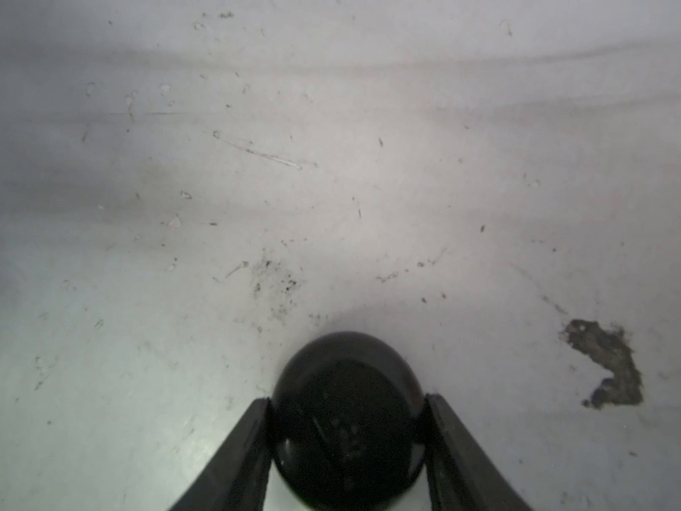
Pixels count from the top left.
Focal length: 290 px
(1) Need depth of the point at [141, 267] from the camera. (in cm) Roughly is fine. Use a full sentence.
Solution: In camera coordinates, the point at [141, 267] has a depth of 11 cm.
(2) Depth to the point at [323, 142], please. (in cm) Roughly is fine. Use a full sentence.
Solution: Seen from the camera, the point at [323, 142] lies at a depth of 11 cm.
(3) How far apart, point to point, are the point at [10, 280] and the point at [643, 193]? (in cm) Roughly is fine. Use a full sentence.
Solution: The point at [643, 193] lies at a distance from the point at [10, 280] of about 25 cm.
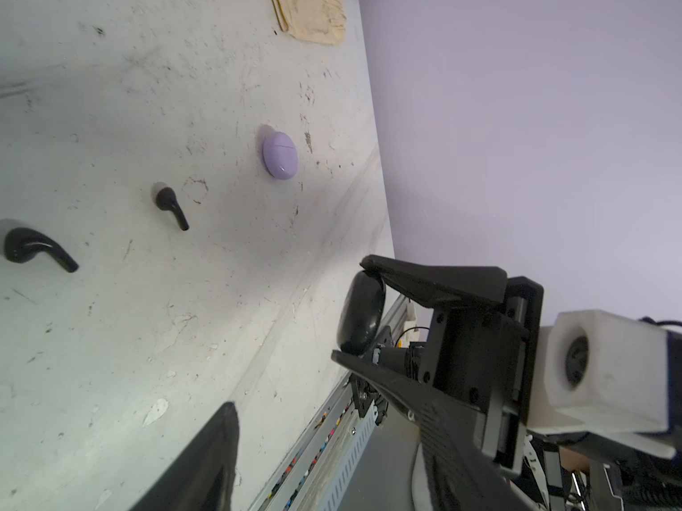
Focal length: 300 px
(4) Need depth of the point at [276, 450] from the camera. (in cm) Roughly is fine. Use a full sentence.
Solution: In camera coordinates, the point at [276, 450] has a depth of 31 cm.
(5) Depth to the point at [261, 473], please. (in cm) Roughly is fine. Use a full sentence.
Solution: Seen from the camera, the point at [261, 473] lies at a depth of 29 cm.
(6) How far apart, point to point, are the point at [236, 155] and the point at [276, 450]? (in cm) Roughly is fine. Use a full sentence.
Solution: The point at [276, 450] lies at a distance from the point at [236, 155] of about 28 cm.
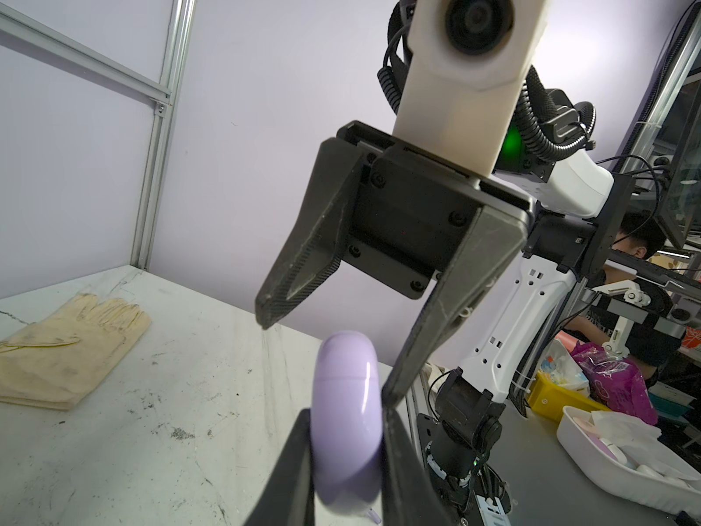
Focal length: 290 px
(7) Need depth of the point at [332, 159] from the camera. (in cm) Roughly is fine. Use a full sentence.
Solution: In camera coordinates, the point at [332, 159] has a depth of 13 cm.
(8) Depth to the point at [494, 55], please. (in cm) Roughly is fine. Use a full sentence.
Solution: Seen from the camera, the point at [494, 55] lies at a depth of 9 cm.
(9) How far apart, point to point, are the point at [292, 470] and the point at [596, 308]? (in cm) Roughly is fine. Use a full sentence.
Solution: The point at [596, 308] lies at a distance from the point at [292, 470] of about 85 cm.
